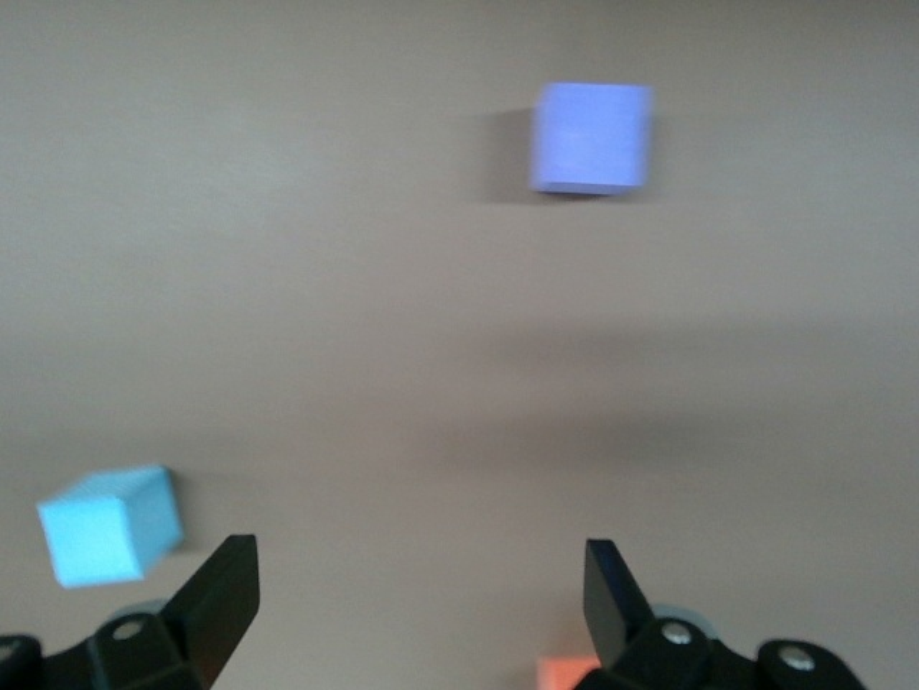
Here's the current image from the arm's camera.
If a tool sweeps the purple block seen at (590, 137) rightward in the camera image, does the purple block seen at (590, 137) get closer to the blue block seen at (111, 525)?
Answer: no
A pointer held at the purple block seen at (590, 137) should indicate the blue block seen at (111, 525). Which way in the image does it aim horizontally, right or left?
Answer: left
